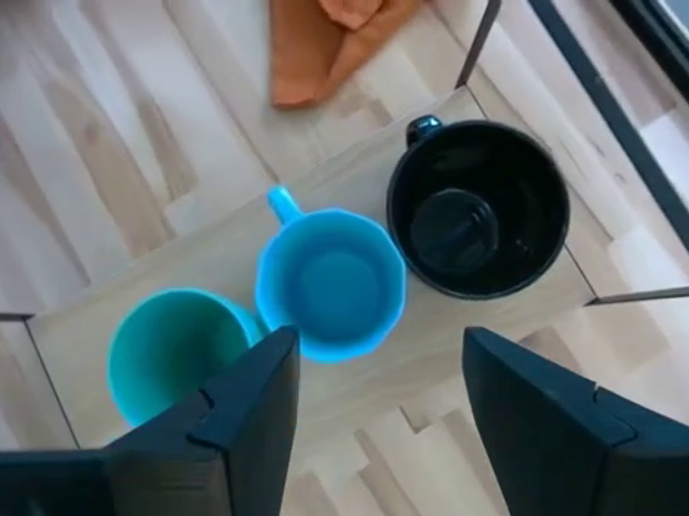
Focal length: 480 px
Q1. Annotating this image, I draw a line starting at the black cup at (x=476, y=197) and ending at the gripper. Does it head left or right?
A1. Left.

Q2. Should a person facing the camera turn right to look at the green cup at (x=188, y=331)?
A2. Yes.

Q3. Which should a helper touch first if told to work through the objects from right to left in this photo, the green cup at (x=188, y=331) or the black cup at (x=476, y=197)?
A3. The black cup.

